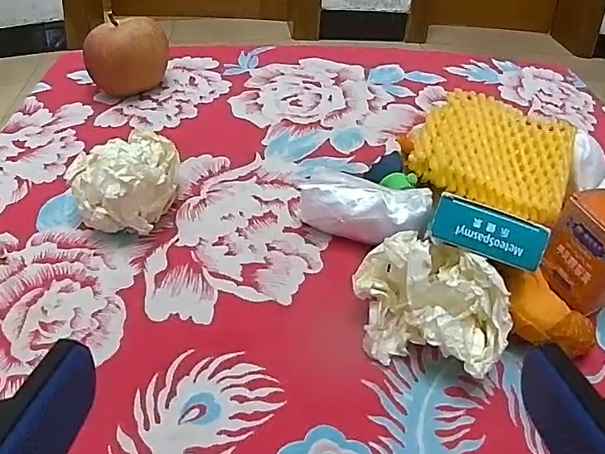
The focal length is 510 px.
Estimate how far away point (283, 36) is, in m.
1.93
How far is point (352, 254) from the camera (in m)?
0.27
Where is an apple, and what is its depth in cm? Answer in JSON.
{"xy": [126, 56], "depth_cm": 36.3}
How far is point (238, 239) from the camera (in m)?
0.28
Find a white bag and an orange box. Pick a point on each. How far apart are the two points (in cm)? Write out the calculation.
White bag: at (365, 210), depth ≈ 26.0 cm
Orange box: at (601, 251), depth ≈ 22.1 cm
Offset across the image ≈ 11.7 cm
Depth offset = 26.0 − 22.1 = 3.9 cm
Straight-line distance = √(offset across the image² + depth offset²) = √(11.7² + 3.9²) = 12.3 cm
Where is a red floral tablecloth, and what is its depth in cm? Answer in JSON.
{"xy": [236, 446], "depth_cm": 18.2}
